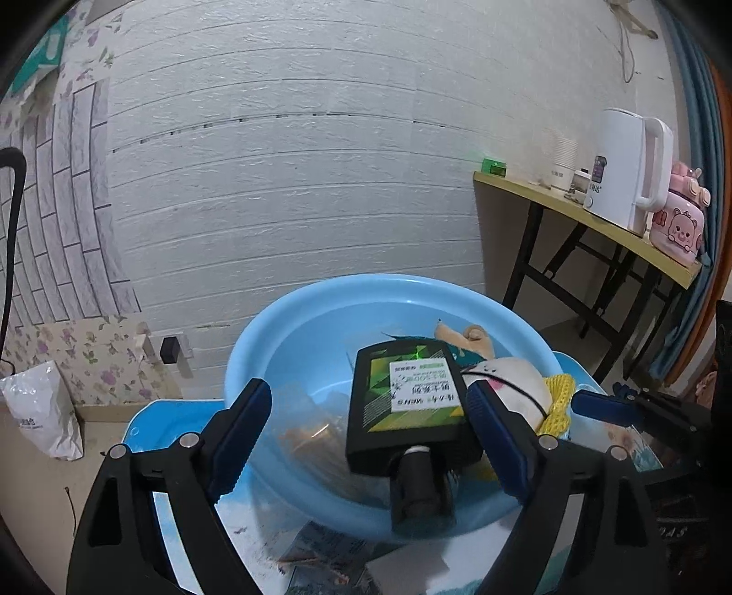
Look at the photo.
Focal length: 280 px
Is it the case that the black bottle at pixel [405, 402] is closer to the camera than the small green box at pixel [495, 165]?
yes
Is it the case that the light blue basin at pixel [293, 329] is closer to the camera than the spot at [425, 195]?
yes
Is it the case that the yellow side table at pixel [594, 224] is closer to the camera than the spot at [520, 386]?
no
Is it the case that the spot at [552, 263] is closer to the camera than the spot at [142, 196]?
no
